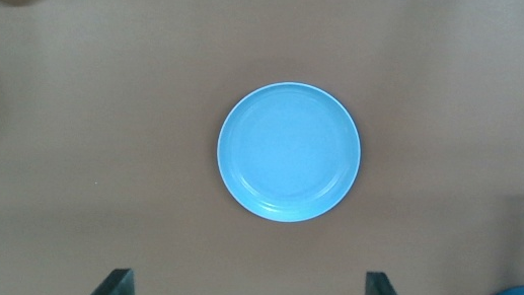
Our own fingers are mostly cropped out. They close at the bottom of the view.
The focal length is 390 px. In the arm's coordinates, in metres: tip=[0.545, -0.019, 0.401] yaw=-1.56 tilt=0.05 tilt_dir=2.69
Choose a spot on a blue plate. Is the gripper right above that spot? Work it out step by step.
Blue plate: at (289, 141)
Where the gripper would land: (275, 135)
Offset right in the picture ≈ 0.020 m
Offset up in the picture ≈ -0.009 m
Picture right, in the arm's axes = (cos(yaw), sin(yaw)) = (cos(-1.56), sin(-1.56)) = (0.011, -1.000)
Picture up, in the arm's axes = (-sin(yaw), cos(yaw)) = (1.000, 0.011)
Move = offset right * picture right + offset up * picture up = 0.020 * (0.011, -1.000) + (-0.009) * (1.000, 0.011) = (-0.009, -0.020) m
Goal = tip + move = (0.545, -0.019) + (-0.009, -0.020) = (0.536, -0.039) m
Distance to move = sqrt((-0.009)^2 + (-0.020)^2) = 0.022 m
Lined up (within 0.02 m)? 0.022 >= 0.02, so no
